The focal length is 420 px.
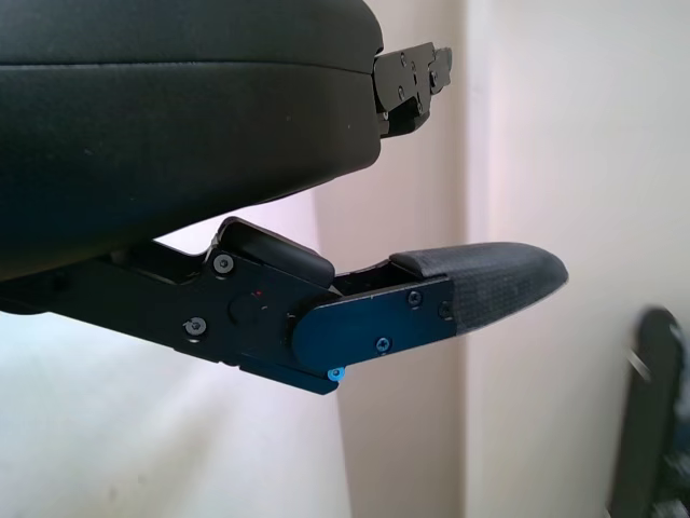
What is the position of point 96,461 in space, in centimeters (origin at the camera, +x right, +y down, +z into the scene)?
(-12.3, 10.2, 20.8)

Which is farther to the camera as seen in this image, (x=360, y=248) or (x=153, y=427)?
(x=360, y=248)

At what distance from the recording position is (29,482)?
17.6 cm

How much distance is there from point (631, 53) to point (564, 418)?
52.8cm

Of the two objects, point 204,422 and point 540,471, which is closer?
point 204,422

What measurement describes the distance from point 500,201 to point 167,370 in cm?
47.1

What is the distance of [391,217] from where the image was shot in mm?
580

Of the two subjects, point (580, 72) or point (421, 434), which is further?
point (421, 434)

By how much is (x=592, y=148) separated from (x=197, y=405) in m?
0.548

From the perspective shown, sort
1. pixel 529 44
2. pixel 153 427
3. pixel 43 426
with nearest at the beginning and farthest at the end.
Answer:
pixel 43 426
pixel 153 427
pixel 529 44

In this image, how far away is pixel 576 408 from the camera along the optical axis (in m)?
0.661

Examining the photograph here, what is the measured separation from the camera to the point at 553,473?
0.703 metres

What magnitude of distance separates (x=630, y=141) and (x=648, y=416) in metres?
0.391

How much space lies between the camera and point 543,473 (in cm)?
70.5

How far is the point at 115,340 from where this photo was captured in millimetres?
234

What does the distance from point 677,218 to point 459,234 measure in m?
0.290

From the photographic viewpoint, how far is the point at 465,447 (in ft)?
2.105

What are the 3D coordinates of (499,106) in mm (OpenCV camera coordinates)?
(200, -192, 540)

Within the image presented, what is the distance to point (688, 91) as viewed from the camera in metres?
0.511

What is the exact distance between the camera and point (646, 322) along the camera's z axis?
1.945 ft

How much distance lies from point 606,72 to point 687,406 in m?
0.448

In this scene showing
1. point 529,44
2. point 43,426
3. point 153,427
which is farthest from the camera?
point 529,44

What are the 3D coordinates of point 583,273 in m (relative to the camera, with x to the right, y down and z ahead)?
(0.339, 0.025, 0.593)
